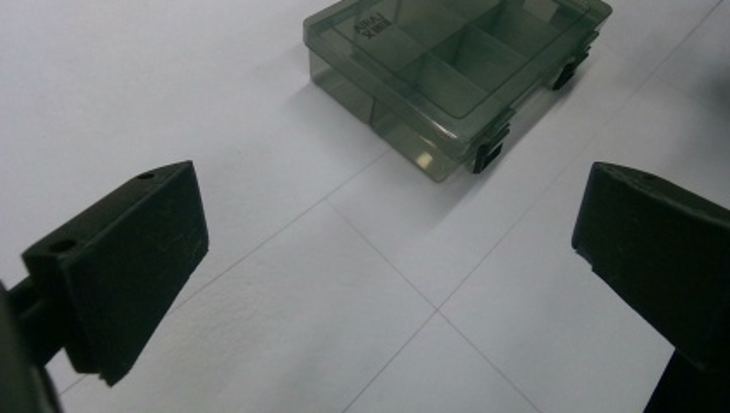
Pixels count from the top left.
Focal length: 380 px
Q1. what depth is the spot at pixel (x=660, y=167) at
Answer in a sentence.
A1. It's about 10.8 inches away.

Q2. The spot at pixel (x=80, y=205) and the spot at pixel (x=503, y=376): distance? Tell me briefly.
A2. 9.8 inches or so.

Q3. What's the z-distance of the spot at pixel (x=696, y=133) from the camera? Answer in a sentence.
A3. The camera is 11.7 inches from the spot at pixel (x=696, y=133).

